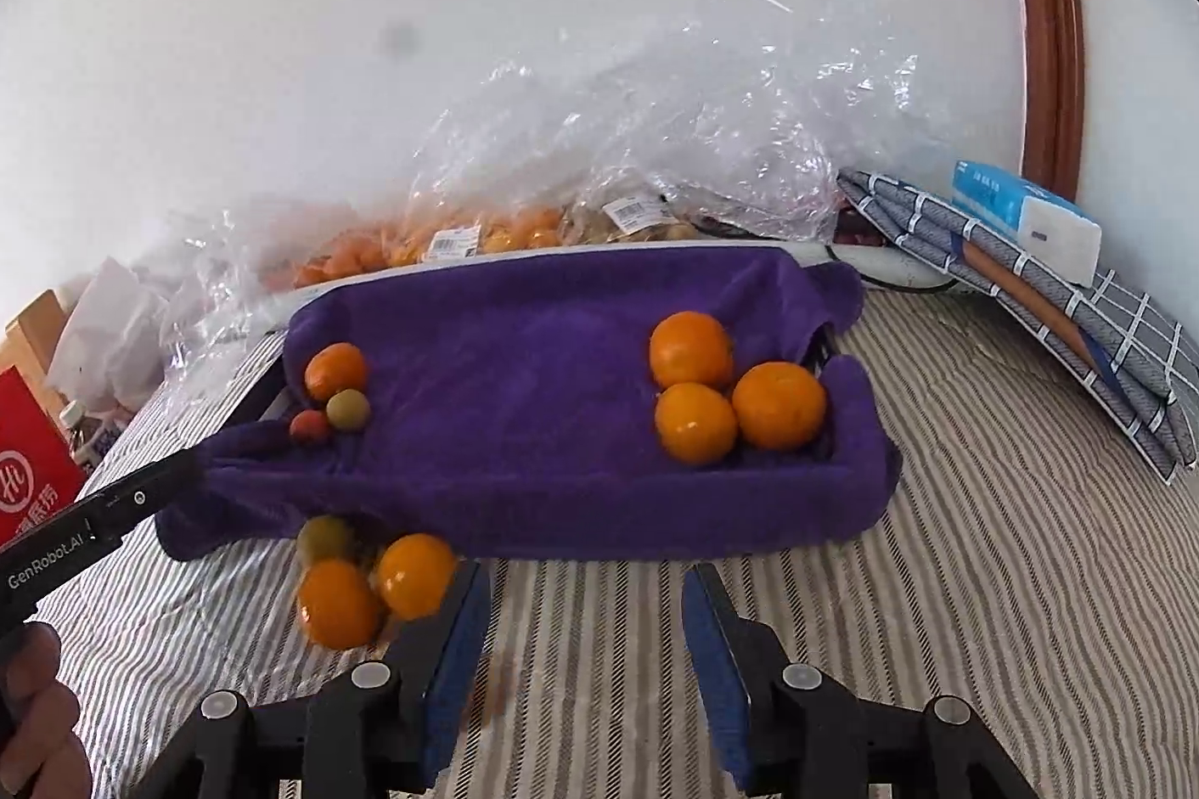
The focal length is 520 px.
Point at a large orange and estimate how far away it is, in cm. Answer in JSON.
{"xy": [691, 346], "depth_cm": 23.4}
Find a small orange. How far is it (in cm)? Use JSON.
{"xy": [776, 399], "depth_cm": 20.2}
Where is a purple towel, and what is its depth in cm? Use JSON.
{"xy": [507, 437], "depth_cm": 25.4}
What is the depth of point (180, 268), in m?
0.532
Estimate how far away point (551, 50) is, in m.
0.379
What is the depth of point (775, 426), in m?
0.201
